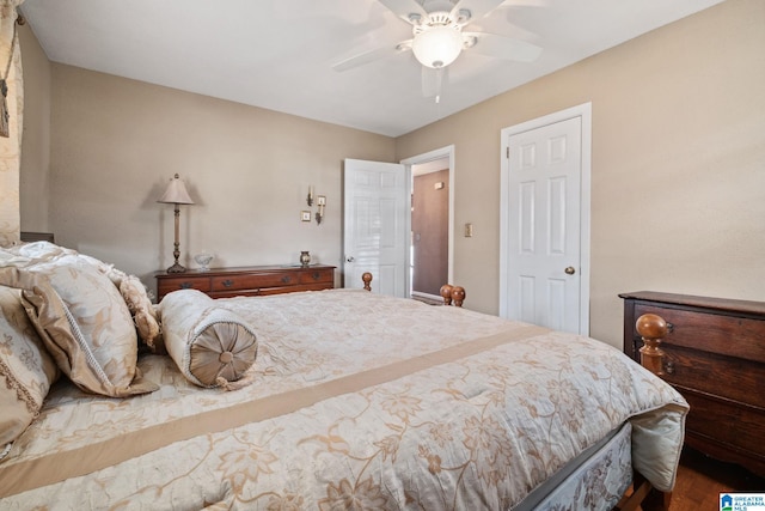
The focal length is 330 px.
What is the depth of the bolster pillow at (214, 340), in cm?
85.6
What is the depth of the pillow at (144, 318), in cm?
113.0
